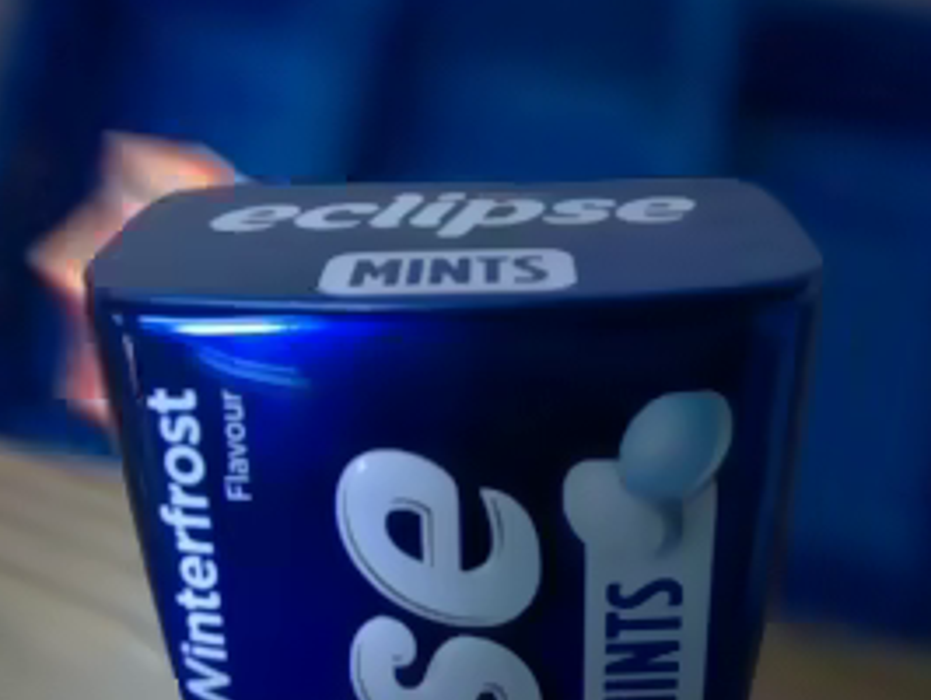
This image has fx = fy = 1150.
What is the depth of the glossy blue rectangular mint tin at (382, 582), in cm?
6.3
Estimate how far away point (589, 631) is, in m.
0.062
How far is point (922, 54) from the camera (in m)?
0.322
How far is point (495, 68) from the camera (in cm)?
33.5
